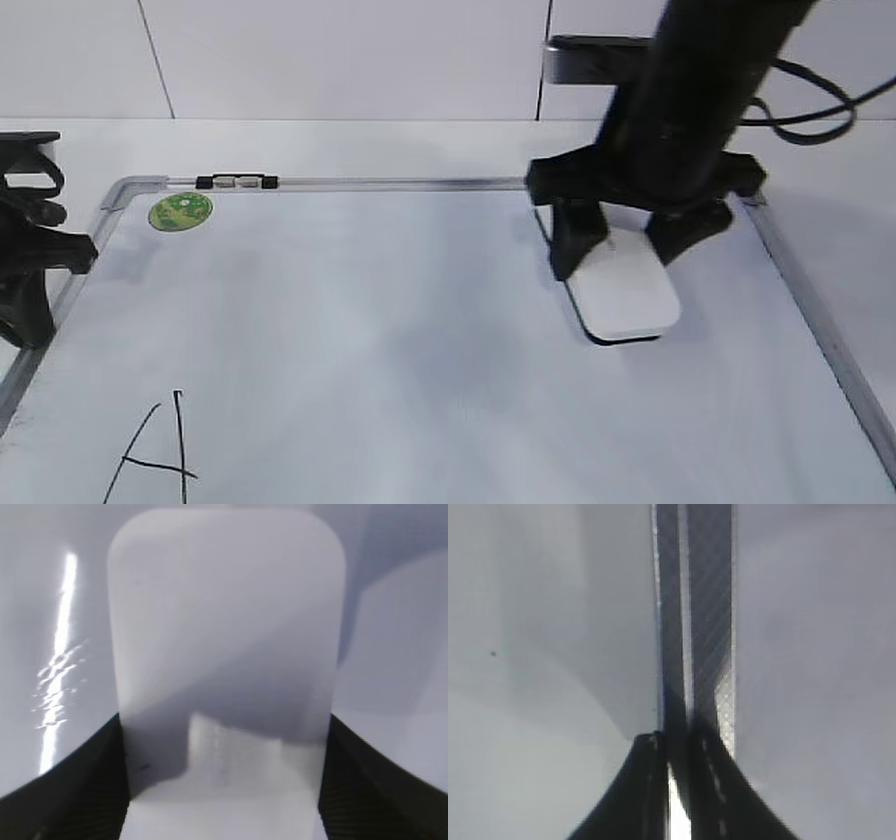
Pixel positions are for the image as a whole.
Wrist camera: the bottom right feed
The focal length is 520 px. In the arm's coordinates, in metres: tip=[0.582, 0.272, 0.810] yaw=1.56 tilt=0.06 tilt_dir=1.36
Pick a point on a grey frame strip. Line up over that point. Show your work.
Grey frame strip: at (705, 560)
Where the gripper would land: (680, 788)
Error right in the image ≈ 0.004 m
Error up in the image ≈ 0.054 m
Image right, in the arm's axes = (cos(yaw), sin(yaw)) = (cos(1.56), sin(1.56)) = (0.011, 1.000)
Image up, in the arm's axes = (-sin(yaw), cos(yaw)) = (-1.000, 0.011)
Move = error right × image right + error up × image up = 0.004 × (0.011, 1.000) + 0.054 × (-1.000, 0.011) = (-0.054, 0.005) m
Goal = tip + move = (0.582, 0.272) + (-0.054, 0.005) = (0.528, 0.277) m
Distance to move = √((-0.054)² + 0.005²) = 0.054 m
Already lined up (within 0.02 m)? 0.054 ≥ 0.02, so no
